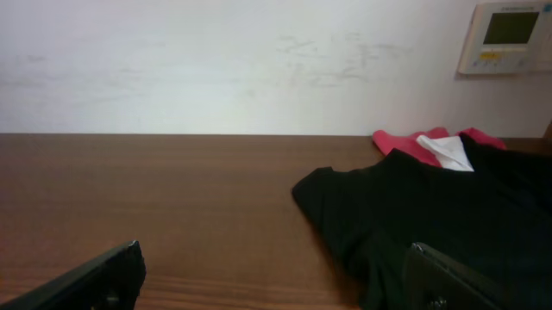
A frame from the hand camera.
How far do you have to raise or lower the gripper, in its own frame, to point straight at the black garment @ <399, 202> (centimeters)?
The gripper should go 15.6 cm down.
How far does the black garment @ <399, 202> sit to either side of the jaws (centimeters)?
I'd say 17.7 cm to the right.
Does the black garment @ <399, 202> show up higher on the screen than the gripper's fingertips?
Yes.
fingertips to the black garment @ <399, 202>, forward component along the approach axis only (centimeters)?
26.1 cm from the fingertips.
